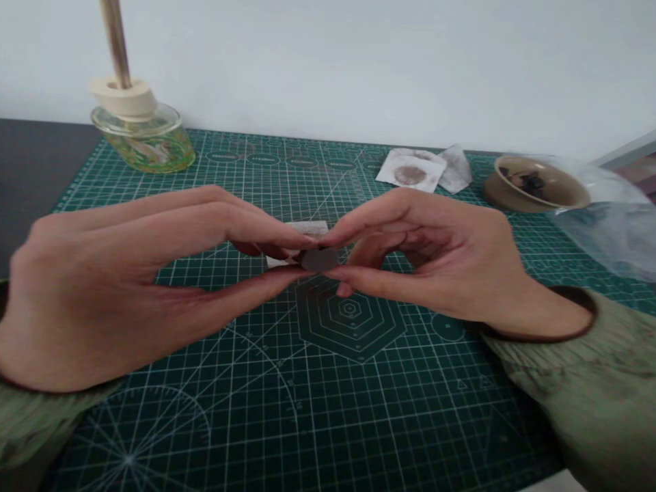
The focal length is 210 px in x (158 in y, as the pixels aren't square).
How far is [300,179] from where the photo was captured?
24.9 centimetres

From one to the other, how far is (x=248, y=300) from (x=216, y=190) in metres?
0.069

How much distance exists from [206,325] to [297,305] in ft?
0.282

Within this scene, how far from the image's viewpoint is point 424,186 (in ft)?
0.931

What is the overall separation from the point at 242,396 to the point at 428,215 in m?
0.177

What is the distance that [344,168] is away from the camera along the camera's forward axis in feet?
0.923

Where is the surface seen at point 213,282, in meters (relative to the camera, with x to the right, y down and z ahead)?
(-0.059, 0.025, 0.103)

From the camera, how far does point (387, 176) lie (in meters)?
0.281

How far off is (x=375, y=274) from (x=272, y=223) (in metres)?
0.068

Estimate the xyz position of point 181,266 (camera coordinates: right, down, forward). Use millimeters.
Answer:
(-76, 14, 101)

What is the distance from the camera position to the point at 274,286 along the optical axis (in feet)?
0.347

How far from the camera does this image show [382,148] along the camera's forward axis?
1.075 ft

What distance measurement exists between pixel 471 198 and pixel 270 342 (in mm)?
326

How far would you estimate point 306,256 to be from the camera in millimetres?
111

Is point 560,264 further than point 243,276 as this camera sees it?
Yes

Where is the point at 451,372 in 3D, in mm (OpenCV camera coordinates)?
(90, 125, 171)

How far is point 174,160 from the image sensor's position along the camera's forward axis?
0.196m

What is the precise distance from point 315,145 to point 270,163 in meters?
0.086

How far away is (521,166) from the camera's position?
30.0 centimetres
